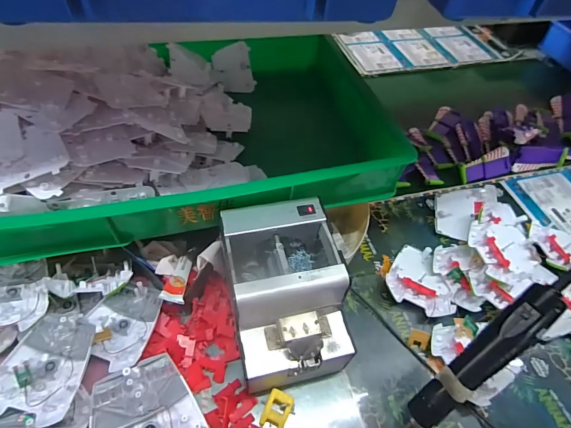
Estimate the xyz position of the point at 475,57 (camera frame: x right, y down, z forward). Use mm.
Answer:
(520, -426, 983)

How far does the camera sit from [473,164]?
688mm

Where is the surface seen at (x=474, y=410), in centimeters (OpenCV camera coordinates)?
(23.6, 24.5, 43.6)

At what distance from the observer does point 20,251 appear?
0.454m

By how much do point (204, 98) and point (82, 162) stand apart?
0.253 m

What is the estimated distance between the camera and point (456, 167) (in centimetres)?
69.6

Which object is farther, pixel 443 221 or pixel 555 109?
pixel 555 109

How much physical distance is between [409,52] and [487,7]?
0.788m

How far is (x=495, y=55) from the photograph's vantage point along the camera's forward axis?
3.348 ft

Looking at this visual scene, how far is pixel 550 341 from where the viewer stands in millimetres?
487

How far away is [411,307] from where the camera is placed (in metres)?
0.515

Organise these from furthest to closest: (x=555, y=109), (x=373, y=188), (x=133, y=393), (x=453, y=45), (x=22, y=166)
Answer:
(x=453, y=45)
(x=555, y=109)
(x=373, y=188)
(x=22, y=166)
(x=133, y=393)

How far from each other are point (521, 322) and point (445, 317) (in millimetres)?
148

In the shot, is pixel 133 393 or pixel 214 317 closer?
pixel 133 393

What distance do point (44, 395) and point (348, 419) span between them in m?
0.345

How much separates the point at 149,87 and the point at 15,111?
155 mm

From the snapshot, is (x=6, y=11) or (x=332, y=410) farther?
(x=332, y=410)

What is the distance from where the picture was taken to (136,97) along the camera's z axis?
0.452m

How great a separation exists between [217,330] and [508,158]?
0.637 m

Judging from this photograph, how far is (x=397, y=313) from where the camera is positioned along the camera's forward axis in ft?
1.672

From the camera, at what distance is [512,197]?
0.669m

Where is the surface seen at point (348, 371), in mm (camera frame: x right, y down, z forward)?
(82, 206, 455)

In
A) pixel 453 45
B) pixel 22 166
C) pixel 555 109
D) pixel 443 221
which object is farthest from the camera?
pixel 453 45
